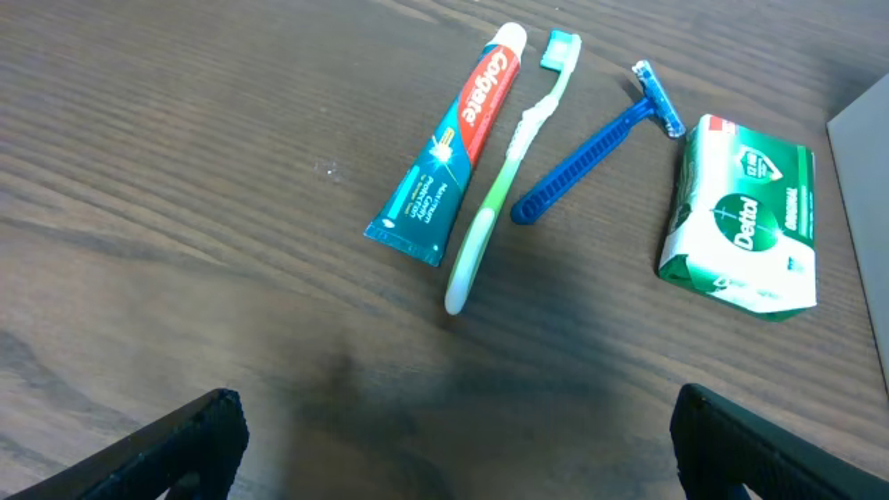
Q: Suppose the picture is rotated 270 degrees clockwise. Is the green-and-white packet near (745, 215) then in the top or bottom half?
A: Top.
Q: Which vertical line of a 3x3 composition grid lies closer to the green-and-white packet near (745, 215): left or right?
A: Right.
